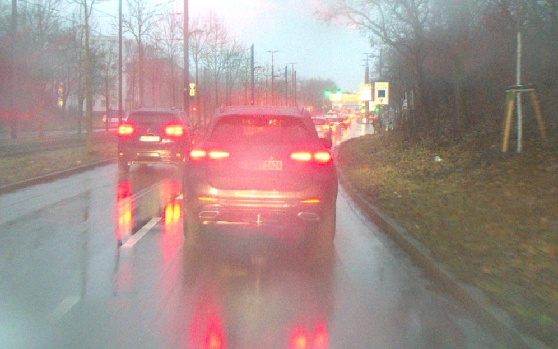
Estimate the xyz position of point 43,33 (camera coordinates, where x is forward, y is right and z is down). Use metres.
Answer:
(59.42, -15.60, -8.91)

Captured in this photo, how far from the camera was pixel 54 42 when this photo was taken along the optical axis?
197ft

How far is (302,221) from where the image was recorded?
10.1 meters

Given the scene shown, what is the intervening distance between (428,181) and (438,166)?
10.3 feet

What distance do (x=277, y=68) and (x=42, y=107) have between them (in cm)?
5244

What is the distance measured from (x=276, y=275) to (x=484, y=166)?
7.69 meters

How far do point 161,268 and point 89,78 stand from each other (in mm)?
20644

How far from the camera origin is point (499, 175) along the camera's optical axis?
14832 millimetres

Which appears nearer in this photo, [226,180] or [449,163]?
[226,180]

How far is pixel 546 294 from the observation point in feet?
22.8

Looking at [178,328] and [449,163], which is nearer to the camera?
[178,328]

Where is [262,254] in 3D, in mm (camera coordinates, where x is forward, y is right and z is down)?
(9933, -179, 830)

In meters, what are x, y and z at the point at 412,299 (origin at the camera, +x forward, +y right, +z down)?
(10.12, 1.47, 1.31)

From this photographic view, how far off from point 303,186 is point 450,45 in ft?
65.8

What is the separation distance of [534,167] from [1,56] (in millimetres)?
11712

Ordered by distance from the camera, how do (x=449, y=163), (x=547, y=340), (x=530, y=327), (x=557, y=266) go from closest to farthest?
1. (x=547, y=340)
2. (x=530, y=327)
3. (x=557, y=266)
4. (x=449, y=163)

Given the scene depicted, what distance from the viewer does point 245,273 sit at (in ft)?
32.7

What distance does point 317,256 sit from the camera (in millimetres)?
9970

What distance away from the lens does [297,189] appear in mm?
9992

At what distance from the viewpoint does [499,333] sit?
6644 millimetres

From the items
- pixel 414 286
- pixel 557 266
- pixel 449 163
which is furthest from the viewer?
pixel 449 163

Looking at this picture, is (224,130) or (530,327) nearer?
(530,327)

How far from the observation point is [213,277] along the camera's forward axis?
9.98 m
